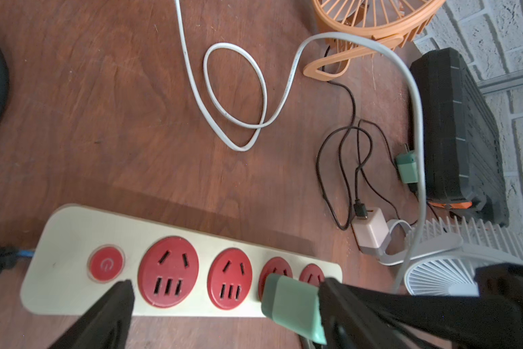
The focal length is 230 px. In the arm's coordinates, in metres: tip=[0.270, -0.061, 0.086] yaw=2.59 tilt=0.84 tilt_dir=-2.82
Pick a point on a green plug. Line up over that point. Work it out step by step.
Green plug: pixel (292, 303)
Spot straight below the gripper: (181, 259)
Error right in the picture ~ 0.071 m
Error up in the picture ~ -0.033 m
Picture right, in the arm's axes = (cos(yaw), sin(yaw)) = (cos(2.59), sin(2.59)) = (-0.852, 0.524)
Picture up, in the arm's axes = (-sin(yaw), cos(yaw)) = (-0.524, -0.852)
Move = error right * picture right + error up * picture up = 0.071 * (-0.852, 0.524) + (-0.033) * (-0.524, -0.852) = (-0.043, 0.065) m
New position = tip + move = (0.270, -0.061) + (-0.043, 0.065) = (0.227, 0.004) m
Length of the move = sqrt((-0.043)**2 + 0.065**2) = 0.078 m
Already lined up (within 0.02 m)? 0.078 >= 0.02, so no
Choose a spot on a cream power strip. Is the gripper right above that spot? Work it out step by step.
Cream power strip: pixel (76, 229)
Spot straight below the gripper: (181, 259)
Error right in the picture ~ -0.052 m
Error up in the picture ~ 0.020 m
Picture right, in the arm's axes = (cos(yaw), sin(yaw)) = (cos(2.59), sin(2.59)) = (-0.852, 0.524)
Picture up, in the arm's axes = (-sin(yaw), cos(yaw)) = (-0.524, -0.852)
Move = error right * picture right + error up * picture up = -0.052 * (-0.852, 0.524) + 0.020 * (-0.524, -0.852) = (0.034, -0.044) m
New position = tip + move = (0.270, -0.061) + (0.034, -0.044) = (0.304, -0.105) m
Length of the move = sqrt(0.034**2 + (-0.044)**2) = 0.056 m
Lined up (within 0.02 m)? 0.056 >= 0.02, so no
